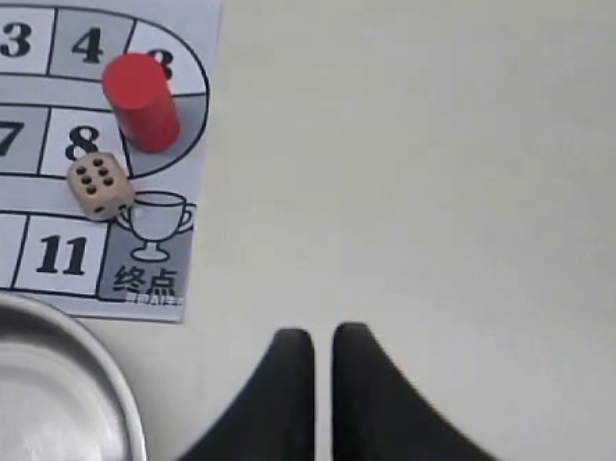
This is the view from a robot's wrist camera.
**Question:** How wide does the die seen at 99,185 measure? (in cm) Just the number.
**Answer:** 2.9

